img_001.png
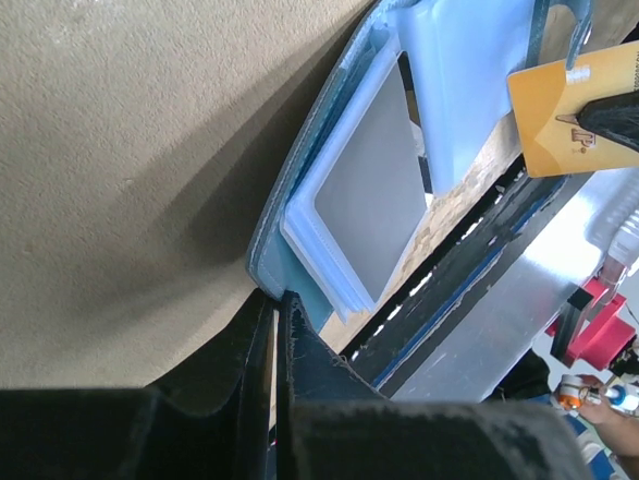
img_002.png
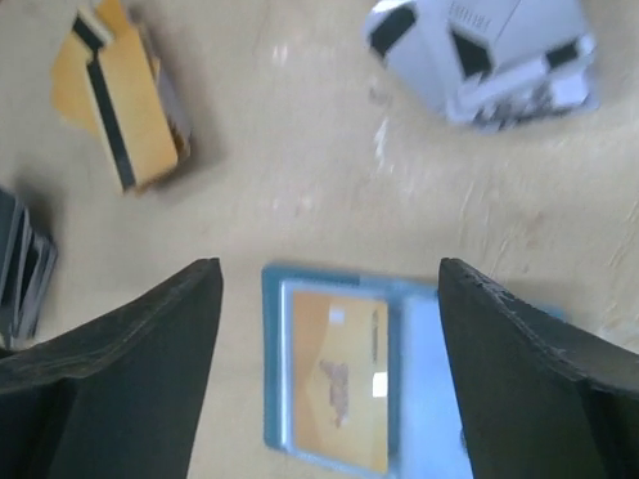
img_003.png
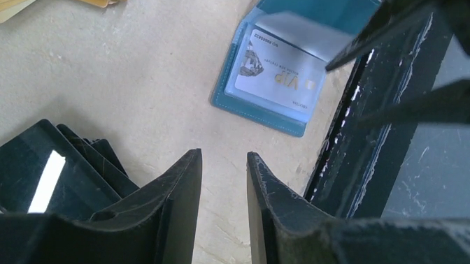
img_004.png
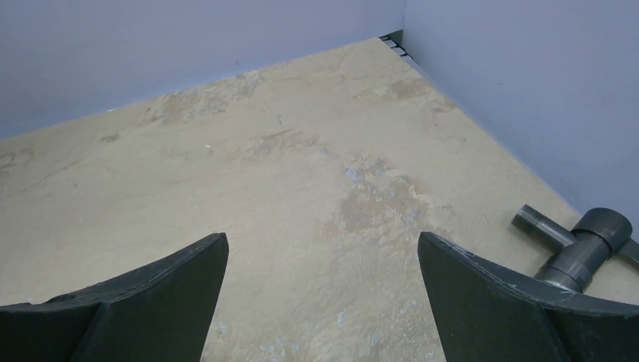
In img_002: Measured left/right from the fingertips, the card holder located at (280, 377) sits 27 mm left.
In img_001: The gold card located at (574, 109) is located 160 mm from the end effector's fingertips.
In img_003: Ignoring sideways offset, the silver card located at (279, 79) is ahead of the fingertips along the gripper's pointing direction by 123 mm.
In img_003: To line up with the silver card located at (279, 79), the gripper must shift right.
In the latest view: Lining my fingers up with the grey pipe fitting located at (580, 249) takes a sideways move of 180 mm right.
